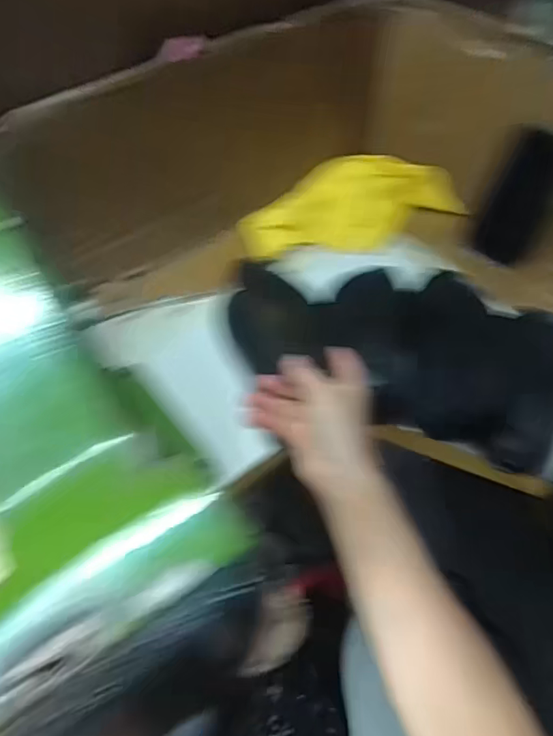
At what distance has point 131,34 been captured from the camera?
1.695 ft

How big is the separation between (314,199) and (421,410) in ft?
1.36

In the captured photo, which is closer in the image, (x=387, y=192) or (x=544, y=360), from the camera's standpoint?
(x=544, y=360)

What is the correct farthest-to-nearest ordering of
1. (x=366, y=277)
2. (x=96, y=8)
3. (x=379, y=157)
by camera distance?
1. (x=379, y=157)
2. (x=366, y=277)
3. (x=96, y=8)

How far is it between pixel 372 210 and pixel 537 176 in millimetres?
225

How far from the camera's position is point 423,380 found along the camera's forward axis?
522 millimetres

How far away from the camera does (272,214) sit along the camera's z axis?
777mm

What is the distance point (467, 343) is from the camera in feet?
1.65

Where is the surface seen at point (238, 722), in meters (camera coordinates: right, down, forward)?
(-0.064, 0.600, 0.871)

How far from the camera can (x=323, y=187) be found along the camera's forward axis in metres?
0.80

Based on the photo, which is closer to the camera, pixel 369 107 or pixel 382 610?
pixel 382 610

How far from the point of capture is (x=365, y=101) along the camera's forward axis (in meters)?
0.75

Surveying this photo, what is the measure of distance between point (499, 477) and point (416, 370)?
141mm

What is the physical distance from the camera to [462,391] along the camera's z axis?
0.50 m

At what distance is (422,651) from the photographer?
0.35 m

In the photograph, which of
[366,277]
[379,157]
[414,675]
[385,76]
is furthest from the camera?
[379,157]

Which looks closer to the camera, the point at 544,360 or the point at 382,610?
the point at 382,610

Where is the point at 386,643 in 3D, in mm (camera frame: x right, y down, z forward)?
(79, 197, 369)

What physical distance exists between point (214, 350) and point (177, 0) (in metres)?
0.37

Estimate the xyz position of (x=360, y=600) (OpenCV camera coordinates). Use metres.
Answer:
(0.062, 0.173, 0.383)

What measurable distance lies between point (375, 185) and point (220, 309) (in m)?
0.34

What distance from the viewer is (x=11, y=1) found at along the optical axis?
0.43 m

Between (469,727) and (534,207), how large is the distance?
1.994ft
